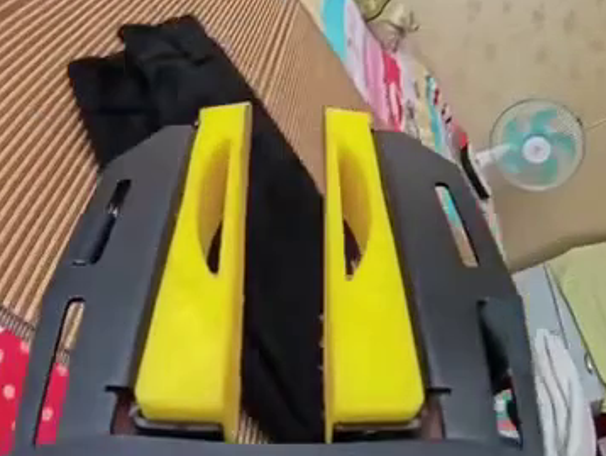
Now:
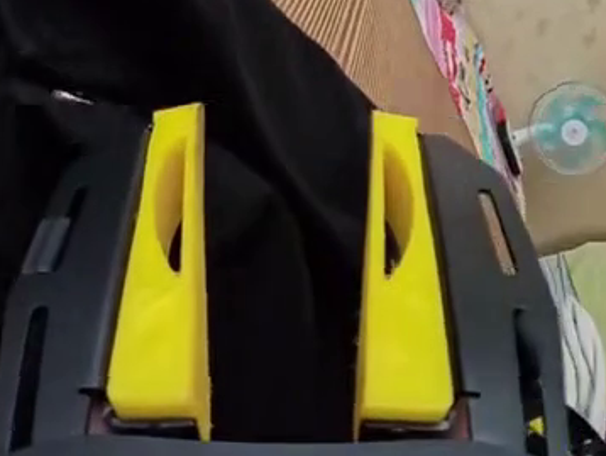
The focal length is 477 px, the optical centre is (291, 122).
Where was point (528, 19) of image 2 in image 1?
[475, 45]
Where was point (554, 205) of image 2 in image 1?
[528, 221]
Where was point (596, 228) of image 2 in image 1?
[575, 234]
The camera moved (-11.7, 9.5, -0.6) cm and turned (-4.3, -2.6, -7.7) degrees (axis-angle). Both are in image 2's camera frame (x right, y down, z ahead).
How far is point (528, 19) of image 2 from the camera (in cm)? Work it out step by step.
Same point in image 1: (475, 45)
Lens distortion: too large to triangulate
Estimated depth ≈ 211.1 cm
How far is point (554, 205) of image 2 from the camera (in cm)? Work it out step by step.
Same point in image 1: (528, 221)
Lens distortion: too large to triangulate
Estimated depth ≈ 271.3 cm
